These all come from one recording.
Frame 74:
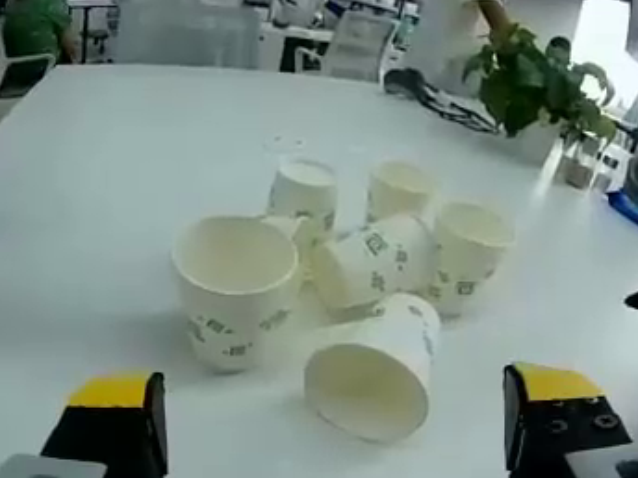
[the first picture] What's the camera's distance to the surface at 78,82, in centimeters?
73.4 cm.
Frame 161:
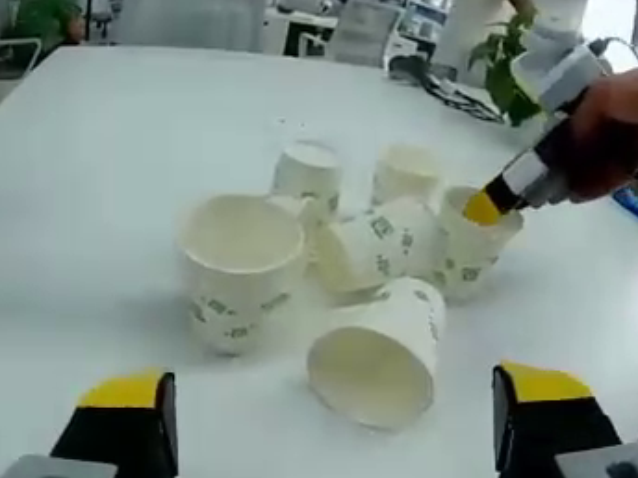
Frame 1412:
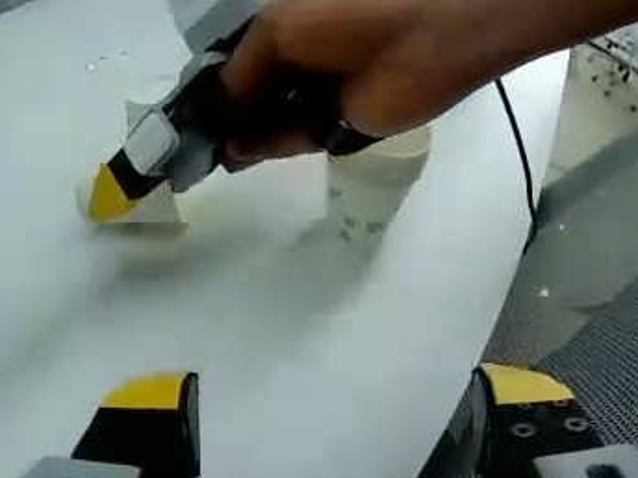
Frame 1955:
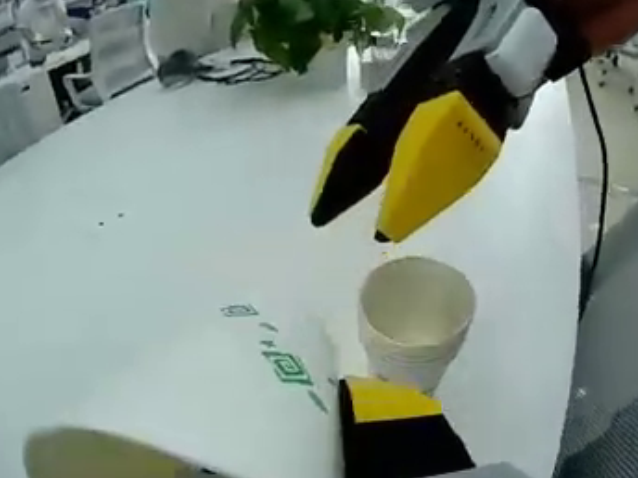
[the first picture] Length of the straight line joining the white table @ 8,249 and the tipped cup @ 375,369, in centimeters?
32.9 cm.
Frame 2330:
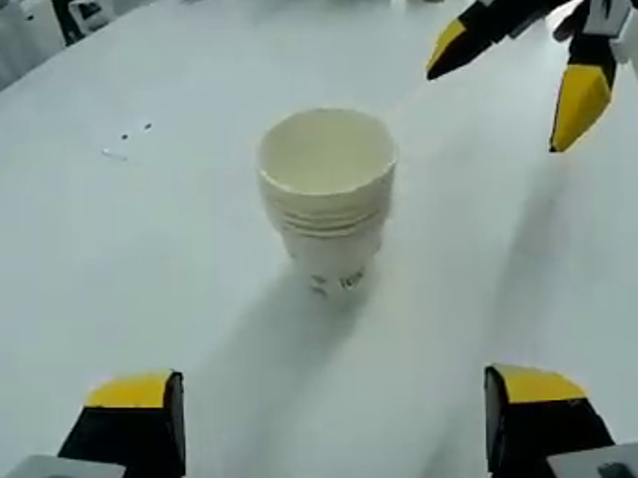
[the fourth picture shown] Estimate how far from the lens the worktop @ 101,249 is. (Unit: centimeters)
47.9 cm.
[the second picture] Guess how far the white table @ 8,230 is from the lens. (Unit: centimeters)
27.1 cm.
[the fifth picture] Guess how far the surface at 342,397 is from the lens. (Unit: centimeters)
23.2 cm.
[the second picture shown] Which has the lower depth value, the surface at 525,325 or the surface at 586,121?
The surface at 586,121.
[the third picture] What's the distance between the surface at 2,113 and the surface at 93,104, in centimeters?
14.9 cm.
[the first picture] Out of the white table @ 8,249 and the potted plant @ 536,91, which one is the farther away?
The potted plant.
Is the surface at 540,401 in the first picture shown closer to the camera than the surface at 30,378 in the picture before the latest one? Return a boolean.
True
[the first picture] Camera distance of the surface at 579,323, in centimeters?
34.3 cm.
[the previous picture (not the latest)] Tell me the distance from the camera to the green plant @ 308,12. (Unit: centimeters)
68.8 cm.
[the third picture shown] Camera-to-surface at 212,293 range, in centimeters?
27.9 cm.
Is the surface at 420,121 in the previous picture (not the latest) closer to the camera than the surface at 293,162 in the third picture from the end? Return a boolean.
True
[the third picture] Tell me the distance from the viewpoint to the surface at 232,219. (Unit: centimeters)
32.7 cm.
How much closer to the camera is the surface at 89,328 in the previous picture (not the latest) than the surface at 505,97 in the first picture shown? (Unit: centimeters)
39.7 cm.
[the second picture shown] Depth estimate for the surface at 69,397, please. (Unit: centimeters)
18.5 cm.
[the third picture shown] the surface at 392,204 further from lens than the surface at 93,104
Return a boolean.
False
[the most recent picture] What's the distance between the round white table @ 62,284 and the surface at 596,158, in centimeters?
55.2 cm.
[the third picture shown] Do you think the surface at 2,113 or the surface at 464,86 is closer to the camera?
The surface at 464,86.
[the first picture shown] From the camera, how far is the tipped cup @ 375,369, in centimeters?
20.9 cm.
